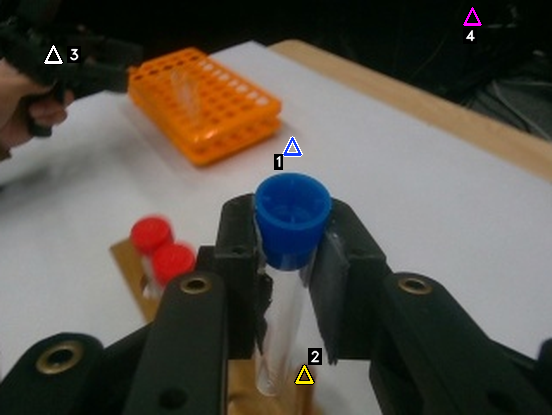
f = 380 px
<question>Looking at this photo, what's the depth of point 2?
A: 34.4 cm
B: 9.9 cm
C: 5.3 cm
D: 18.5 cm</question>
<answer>D</answer>
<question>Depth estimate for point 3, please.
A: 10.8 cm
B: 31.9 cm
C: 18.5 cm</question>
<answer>B</answer>
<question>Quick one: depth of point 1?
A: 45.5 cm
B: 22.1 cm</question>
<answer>A</answer>
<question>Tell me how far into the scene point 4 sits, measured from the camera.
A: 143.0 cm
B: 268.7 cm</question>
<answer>A</answer>
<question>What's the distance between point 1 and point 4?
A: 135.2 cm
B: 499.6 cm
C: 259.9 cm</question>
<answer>A</answer>
